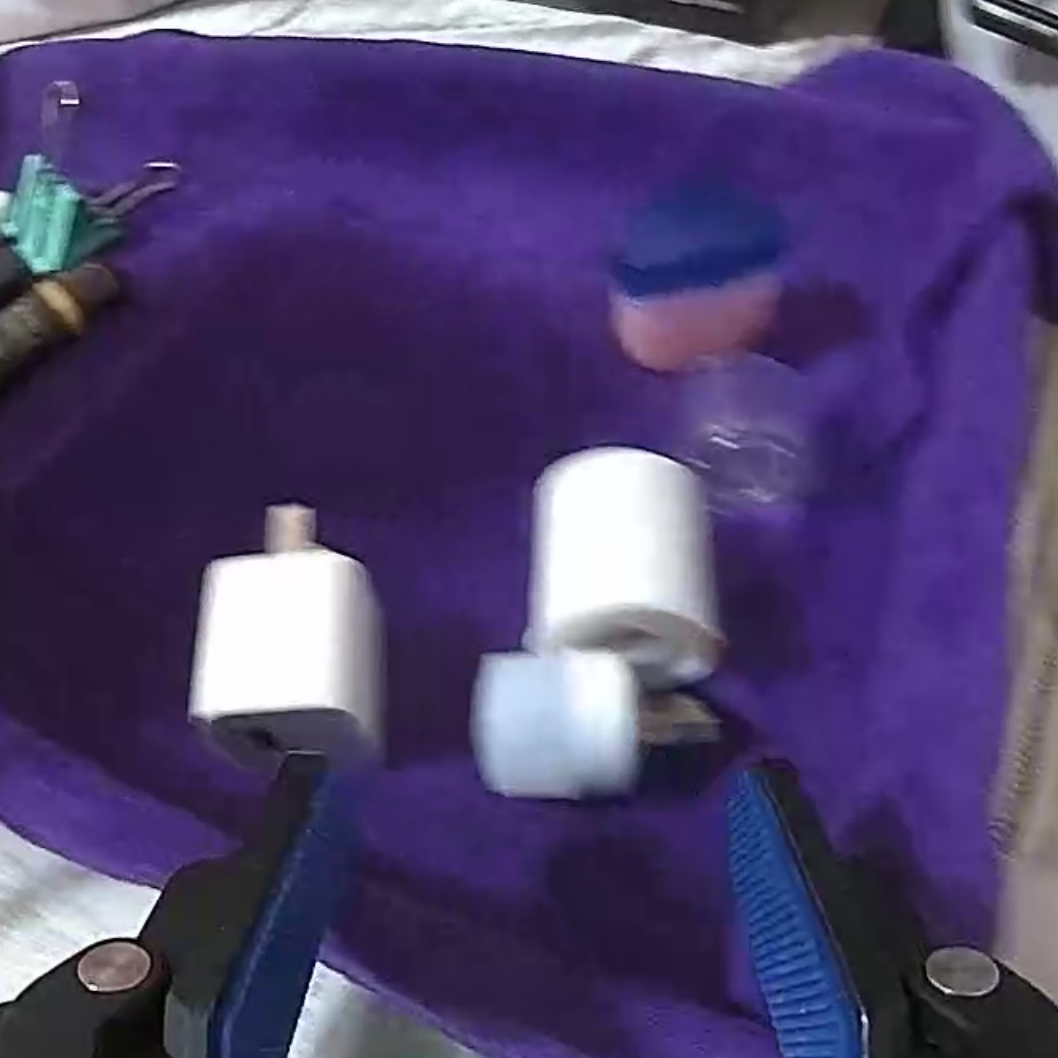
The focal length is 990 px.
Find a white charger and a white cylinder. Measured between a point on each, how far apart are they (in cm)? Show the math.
White charger: at (292, 636), depth ~ 15.0 cm
White cylinder: at (620, 577), depth ~ 15.1 cm
Difference across the image ~ 5.2 cm
Depth difference = 15.1 - 15.0 = 0.1 cm
Total distance = sqrt(difference across the image**2 + depth difference**2) = sqrt(5.2**2 + 0.1**2) = 5.2 cm
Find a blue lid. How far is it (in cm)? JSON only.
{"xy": [700, 237], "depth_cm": 18.7}
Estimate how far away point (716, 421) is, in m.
0.173
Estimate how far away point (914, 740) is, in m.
0.131
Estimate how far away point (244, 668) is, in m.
0.148
